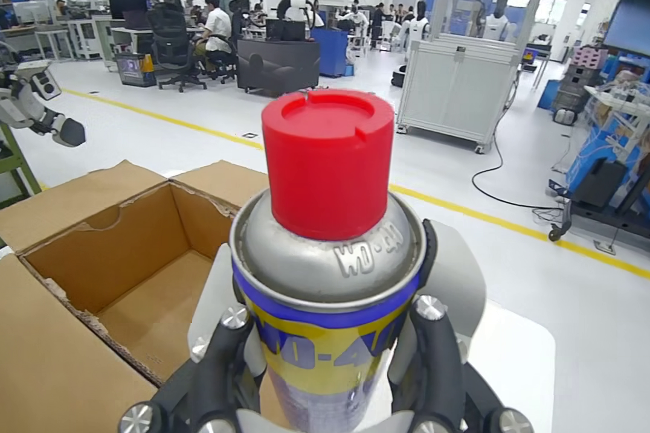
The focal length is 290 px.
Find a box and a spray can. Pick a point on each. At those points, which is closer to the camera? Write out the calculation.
Box: at (33, 323), depth: about 26.9 cm
Spray can: at (328, 191), depth: about 6.8 cm
Compare the depths: 6.8 < 26.9
Closer to the camera: spray can
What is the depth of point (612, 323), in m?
1.29
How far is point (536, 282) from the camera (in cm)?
146.9
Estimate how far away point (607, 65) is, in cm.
362.9
